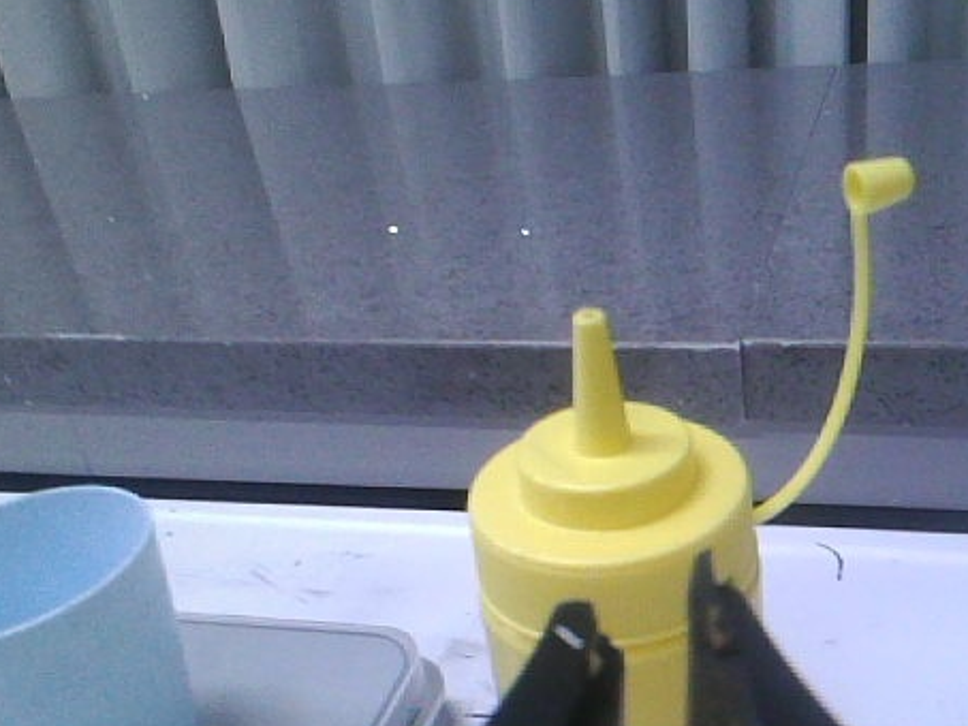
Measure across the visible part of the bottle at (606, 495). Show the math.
Real span ≈ 6.3 cm
Edge pixels: (487, 461), (754, 538)
Span in pixels = √((754 − 487)² + (538 − 461)²) = 278 px
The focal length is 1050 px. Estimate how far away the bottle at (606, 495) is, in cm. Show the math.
Distance from the camera = focal length × real span / span in pixels = 1050 × 6.3 / 278 = 23.8 cm
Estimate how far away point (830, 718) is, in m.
0.087
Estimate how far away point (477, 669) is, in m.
0.421
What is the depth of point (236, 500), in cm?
56.4
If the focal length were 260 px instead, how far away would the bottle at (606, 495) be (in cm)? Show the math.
Distance from the camera = focal length × real span / span in pixels = 260 × 6.3 / 278 = 5.9 cm
